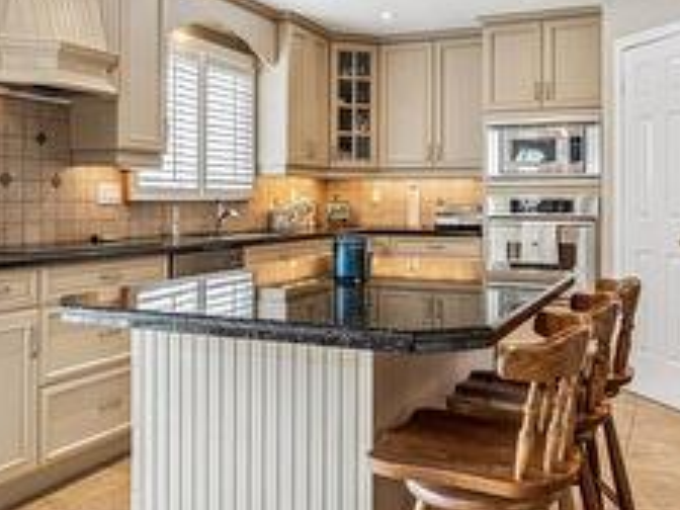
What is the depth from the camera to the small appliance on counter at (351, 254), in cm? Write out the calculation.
Edges: (351, 231), (351, 285)
True span across the view ≈ 17.1 cm
Apparent span = 285 - 231 = 54 px
Focal length ≈ 770 px
Distance = focal length · true span / apparent span = 770 · 17.1 / 54 = 243.8 cm
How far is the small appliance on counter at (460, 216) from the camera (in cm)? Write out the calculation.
Edges: (433, 217), (482, 218)
True span across the view ≈ 40.0 cm
Apparent span = √((482 - 433)² + (218 - 217)²) = 49 px
Distance = focal length · true span / apparent span = 770 · 40.0 / 49 = 628.6 cm
